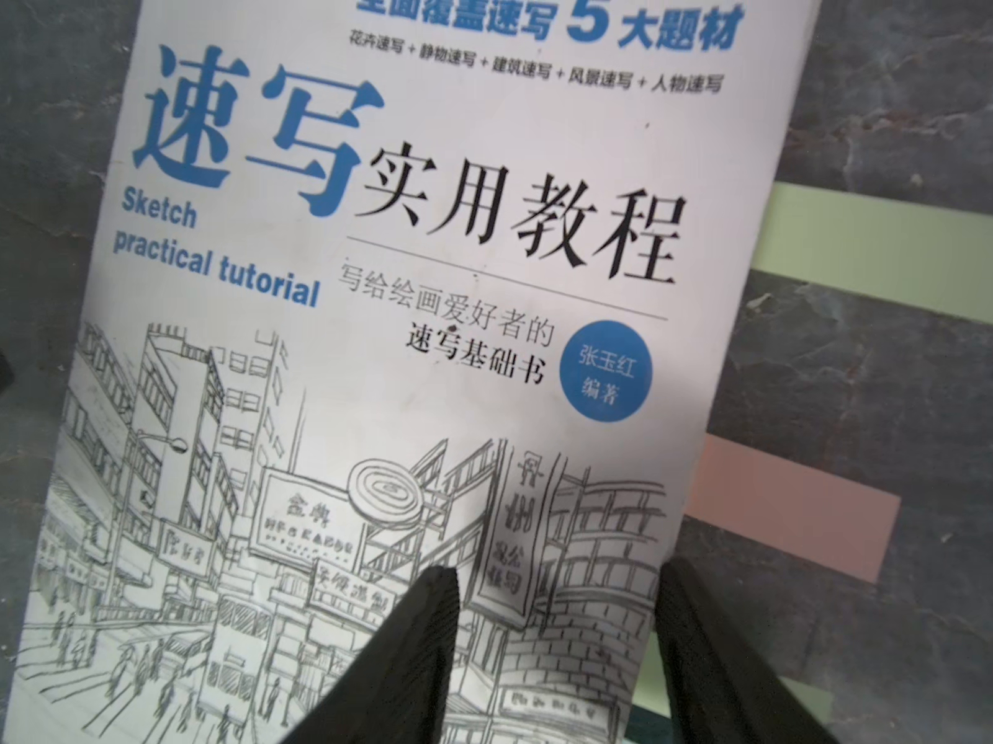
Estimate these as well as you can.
For alignment with the pale green sticky note near <947, 261>, how should the TCP move across and up or down in its own frame?
Answer:
0.099m to the right, then 0.062m up
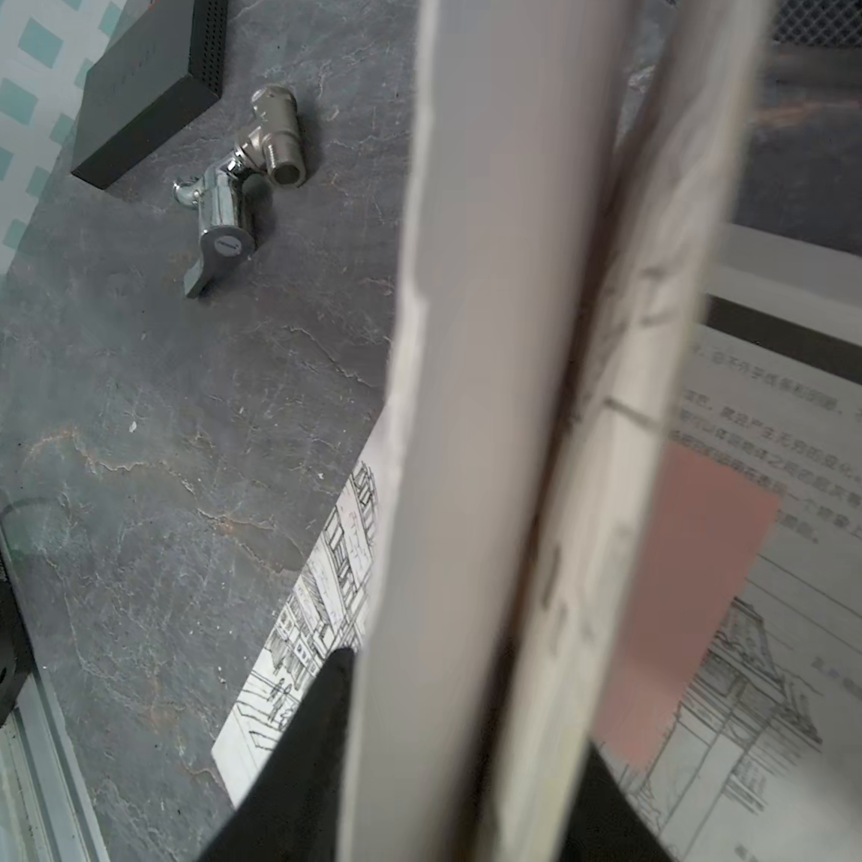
For alignment with the black box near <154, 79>, how should the TCP move across and up or down in its own frame?
Answer:
0.202m to the left, then 0.118m up
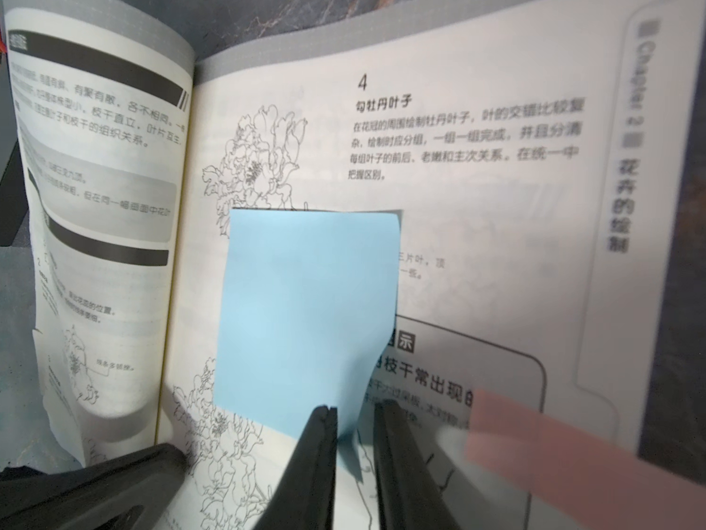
For alignment with the blue sticky note near <313, 265>, how should the TCP move across and up or down in its own frame?
Answer:
0.016m to the left, then 0.033m up
